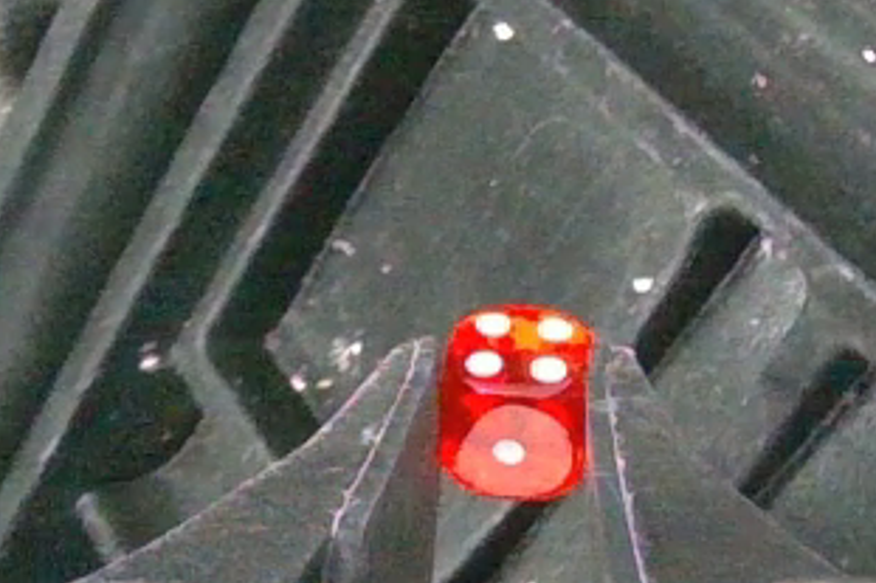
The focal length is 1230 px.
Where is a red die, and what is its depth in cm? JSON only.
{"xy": [516, 350], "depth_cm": 14.1}
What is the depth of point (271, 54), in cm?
22.0
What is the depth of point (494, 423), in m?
0.137
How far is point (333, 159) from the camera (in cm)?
23.9
